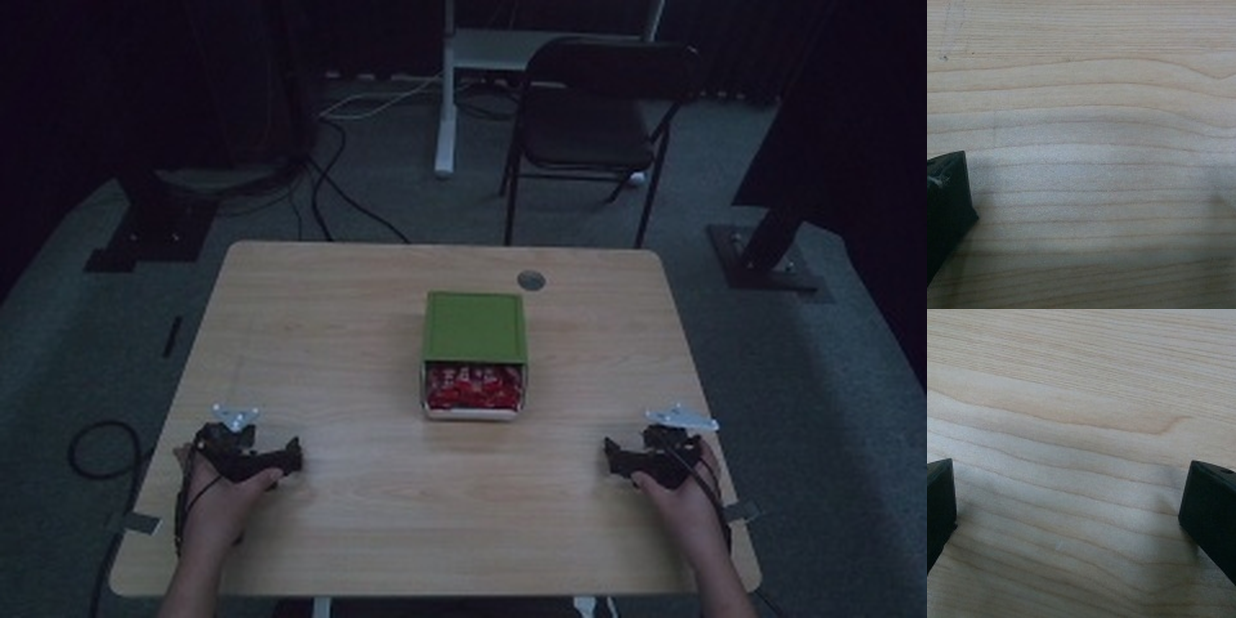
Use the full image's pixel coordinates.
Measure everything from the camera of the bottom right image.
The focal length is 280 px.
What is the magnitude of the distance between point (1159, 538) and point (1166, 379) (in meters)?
0.08

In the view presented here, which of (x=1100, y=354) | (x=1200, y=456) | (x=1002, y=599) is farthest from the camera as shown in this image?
(x=1100, y=354)

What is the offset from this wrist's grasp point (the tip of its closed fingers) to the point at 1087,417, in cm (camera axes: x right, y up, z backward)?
(1.0, 2.6, -1.1)

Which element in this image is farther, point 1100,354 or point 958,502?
point 1100,354

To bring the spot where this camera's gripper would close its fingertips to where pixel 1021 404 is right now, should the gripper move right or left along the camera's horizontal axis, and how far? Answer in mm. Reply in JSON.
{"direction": "left", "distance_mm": 19}

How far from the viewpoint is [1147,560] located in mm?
98

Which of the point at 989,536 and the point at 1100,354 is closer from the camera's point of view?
the point at 989,536

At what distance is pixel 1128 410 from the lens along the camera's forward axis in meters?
0.13

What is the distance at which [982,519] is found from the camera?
0.317ft

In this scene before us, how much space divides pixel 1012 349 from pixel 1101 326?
5.0 cm

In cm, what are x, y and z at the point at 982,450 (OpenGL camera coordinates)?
(-4.0, 0.5, -11.0)

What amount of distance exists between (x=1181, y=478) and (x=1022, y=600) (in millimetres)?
73

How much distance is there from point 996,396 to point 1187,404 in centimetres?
8.6

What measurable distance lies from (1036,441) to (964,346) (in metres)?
0.07

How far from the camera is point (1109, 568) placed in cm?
9.5

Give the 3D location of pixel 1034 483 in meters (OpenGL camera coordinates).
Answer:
(-0.018, -0.008, -0.106)

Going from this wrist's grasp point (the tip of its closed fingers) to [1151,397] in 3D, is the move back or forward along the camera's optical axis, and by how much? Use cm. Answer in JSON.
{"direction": "forward", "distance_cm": 2.0}

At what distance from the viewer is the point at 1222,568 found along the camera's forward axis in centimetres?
7.9

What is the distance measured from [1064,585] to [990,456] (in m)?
0.06

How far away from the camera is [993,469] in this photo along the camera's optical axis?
4.18 inches

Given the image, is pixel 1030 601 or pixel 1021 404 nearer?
pixel 1030 601

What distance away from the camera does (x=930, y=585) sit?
0.08m

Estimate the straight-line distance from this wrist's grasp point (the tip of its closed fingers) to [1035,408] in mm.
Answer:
34

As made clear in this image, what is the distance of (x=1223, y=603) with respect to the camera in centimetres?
9.5

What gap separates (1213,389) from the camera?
0.455ft

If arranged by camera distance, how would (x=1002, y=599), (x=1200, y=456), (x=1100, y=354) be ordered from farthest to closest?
(x=1100, y=354) → (x=1200, y=456) → (x=1002, y=599)

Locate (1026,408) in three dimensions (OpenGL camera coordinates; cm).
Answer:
(-2.4, 2.4, -12.2)
